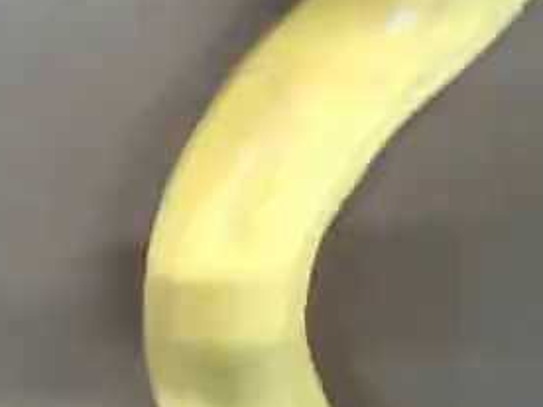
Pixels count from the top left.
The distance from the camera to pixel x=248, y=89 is 165 mm.
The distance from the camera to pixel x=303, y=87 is 160 mm.
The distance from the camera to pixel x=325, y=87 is 159 mm.
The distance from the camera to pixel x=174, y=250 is 175 mm.
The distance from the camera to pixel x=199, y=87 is 187 mm.
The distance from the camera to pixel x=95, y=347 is 209 mm.
